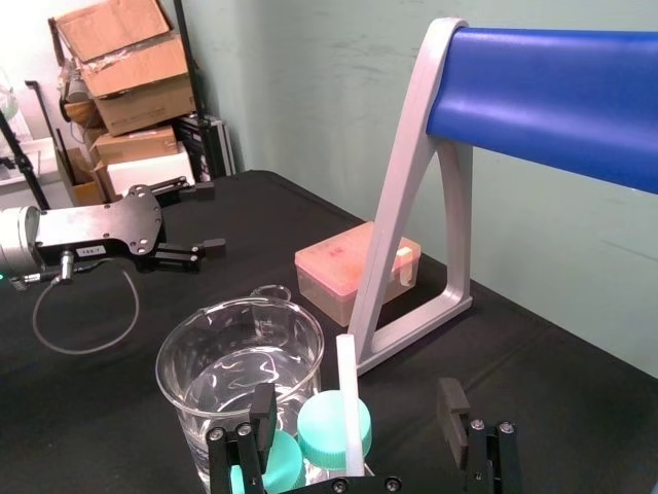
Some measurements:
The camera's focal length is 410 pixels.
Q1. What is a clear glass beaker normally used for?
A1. Holding and mixing liquids

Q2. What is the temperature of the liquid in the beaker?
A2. I can't tell the liquid's temperature from a photo.

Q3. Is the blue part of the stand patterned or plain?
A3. It is plain blue with a smooth, slightly shiny surface.

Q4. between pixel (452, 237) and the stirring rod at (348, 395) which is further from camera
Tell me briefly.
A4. Pixel (452, 237) is deeper.

